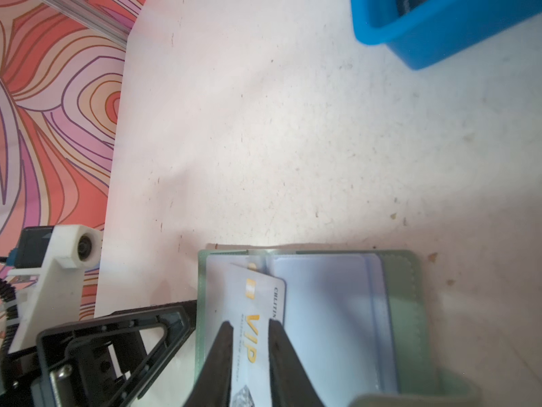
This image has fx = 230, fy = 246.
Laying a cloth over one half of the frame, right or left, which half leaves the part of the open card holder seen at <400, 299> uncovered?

Left.

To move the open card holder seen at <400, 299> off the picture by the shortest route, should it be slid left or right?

Right.

